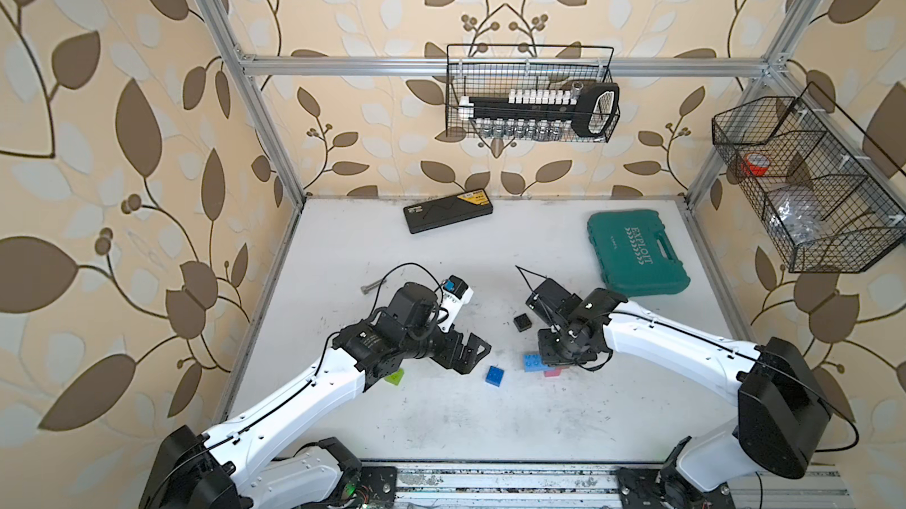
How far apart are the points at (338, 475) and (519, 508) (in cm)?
33.7
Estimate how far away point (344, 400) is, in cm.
53.9
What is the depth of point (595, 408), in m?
0.854
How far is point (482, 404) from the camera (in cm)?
86.3
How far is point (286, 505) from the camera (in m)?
0.552
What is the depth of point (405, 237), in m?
1.154
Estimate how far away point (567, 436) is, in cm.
82.1
